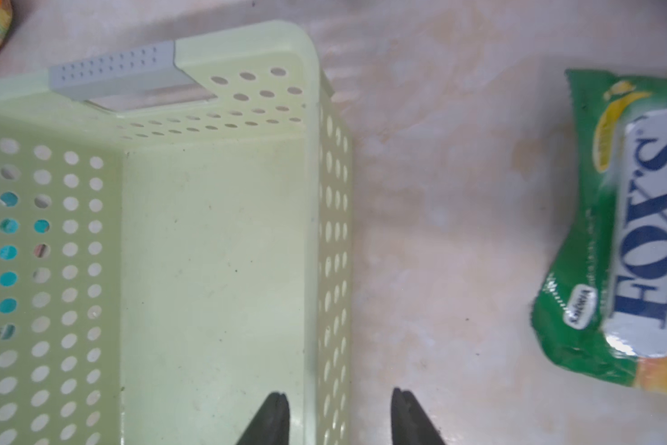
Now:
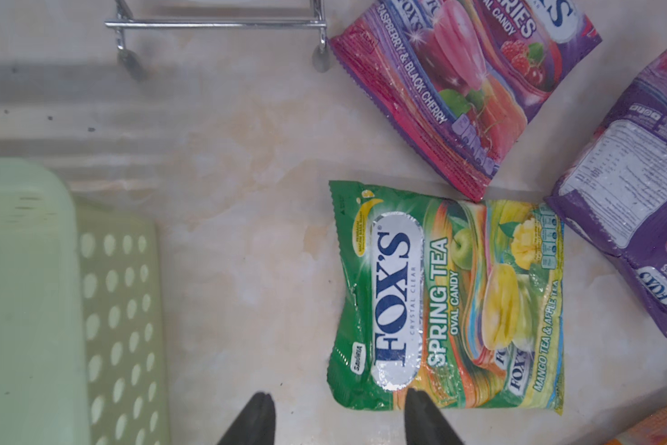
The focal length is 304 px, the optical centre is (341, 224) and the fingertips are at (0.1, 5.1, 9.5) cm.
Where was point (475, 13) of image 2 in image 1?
out of view
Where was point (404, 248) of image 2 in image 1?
out of view
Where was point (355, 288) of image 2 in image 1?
[591, 212]
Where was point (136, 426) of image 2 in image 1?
[334, 310]
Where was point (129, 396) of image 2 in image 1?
[332, 279]
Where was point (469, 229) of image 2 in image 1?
out of view
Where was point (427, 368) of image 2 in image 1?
out of view
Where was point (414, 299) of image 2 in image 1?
out of view
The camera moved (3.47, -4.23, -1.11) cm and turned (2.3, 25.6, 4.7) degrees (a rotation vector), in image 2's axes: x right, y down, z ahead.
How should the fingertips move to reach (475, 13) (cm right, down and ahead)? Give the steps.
Same point in image 1: out of view, so can't triangulate
Depth ≈ 19.4 cm
Right of the camera ≈ 8.6 cm
Down from the camera ≈ -12.6 cm
Offset = (right, down, depth) − fingertips = (8.6, -12.6, 19.4) − (0.1, 5.1, 9.5) = (8.5, -17.7, 9.9) cm
Is that point where the fingertips would close? no
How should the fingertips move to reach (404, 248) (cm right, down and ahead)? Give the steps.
Same point in image 1: out of view, so can't triangulate
Depth ≈ 19.6 cm
Right of the camera = (x − centre x) × depth ÷ focal length = (404 − 341) × 19.6 ÷ 304 = 4.1 cm
Down from the camera = (y − centre y) × depth ÷ focal length = (248 − 224) × 19.6 ÷ 304 = 1.5 cm
Offset = (right, down, depth) − fingertips = (4.1, 1.5, 19.6) − (0.1, 5.1, 9.5) = (4.0, -3.6, 10.1) cm
Is that point where the fingertips would close? no
